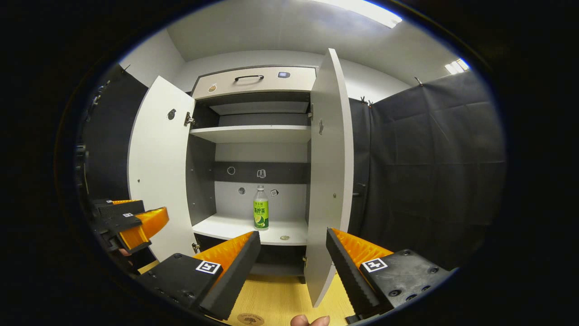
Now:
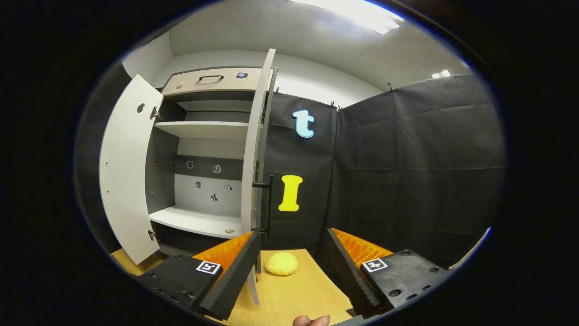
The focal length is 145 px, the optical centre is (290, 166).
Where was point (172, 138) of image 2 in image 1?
[208, 145]
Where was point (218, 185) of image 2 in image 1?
[264, 190]
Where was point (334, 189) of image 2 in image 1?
[373, 186]
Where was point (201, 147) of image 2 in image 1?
[242, 151]
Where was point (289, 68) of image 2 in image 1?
[310, 65]
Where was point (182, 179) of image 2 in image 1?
[223, 186]
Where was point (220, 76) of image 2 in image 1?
[260, 76]
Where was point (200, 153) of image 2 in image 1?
[241, 158]
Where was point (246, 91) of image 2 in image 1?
[291, 92]
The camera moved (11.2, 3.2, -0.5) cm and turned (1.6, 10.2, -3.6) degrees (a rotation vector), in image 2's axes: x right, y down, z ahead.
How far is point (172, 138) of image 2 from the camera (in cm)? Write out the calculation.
In image 1: (208, 145)
Lens distortion: too large to triangulate
Depth by eye ~ 55.7 cm
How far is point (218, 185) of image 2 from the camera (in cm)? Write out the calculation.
In image 1: (264, 190)
Lens distortion: too large to triangulate
Depth by eye ~ 71.0 cm
